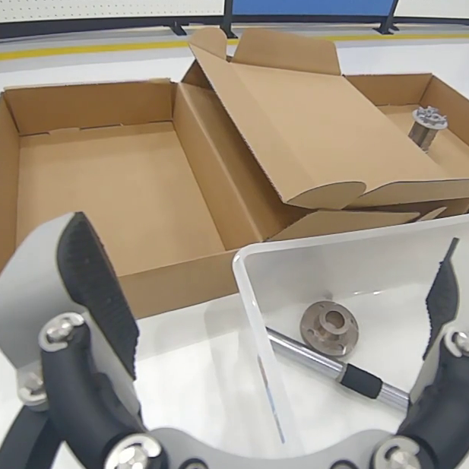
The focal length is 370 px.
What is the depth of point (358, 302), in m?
0.389
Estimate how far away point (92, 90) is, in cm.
48.9
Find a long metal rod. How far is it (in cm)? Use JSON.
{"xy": [337, 373], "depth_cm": 32.4}
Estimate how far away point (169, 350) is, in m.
0.330
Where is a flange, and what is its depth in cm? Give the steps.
Pixel: (328, 324)
Edges: (302, 314), (357, 341)
Size in the image = sqrt((357 - 302)^2 + (341 - 314)^2) = 61 px
Actual size: about 5.6 cm
Distance = focal length * actual size / size in the image = 370 * 5.6 / 61 = 34.0 cm
